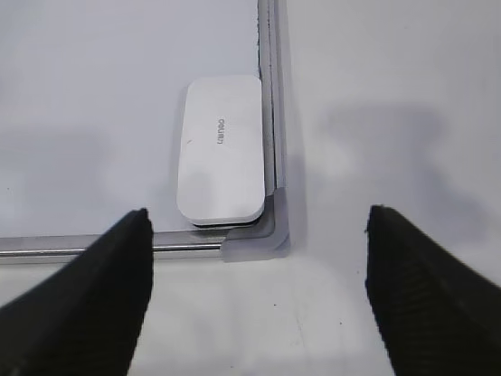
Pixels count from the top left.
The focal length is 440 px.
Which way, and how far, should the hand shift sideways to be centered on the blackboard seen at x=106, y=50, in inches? Left: 5.7 in
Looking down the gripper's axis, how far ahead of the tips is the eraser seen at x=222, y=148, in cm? 19.1 cm
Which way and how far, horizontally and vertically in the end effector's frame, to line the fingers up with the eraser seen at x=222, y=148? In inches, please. Left: 0.9 in, down: 2.5 in
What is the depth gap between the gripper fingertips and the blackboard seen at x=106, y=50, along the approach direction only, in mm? 347 mm
